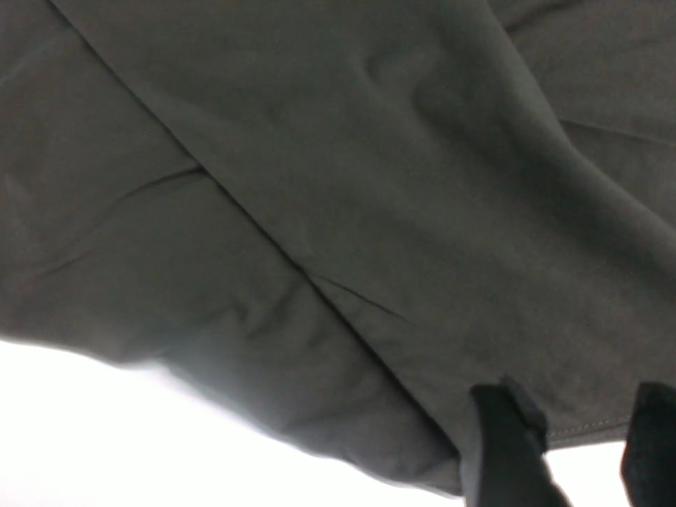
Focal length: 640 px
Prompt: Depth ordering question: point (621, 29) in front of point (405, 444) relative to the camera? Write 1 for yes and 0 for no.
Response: 0

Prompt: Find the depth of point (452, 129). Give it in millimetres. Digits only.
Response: 325

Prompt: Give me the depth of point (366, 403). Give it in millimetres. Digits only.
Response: 293

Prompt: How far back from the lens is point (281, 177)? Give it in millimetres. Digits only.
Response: 339

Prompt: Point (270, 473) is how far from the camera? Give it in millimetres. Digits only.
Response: 294

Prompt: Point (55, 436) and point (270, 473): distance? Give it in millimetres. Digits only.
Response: 117

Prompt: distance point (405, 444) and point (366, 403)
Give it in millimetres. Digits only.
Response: 25

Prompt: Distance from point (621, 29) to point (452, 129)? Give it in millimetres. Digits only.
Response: 98

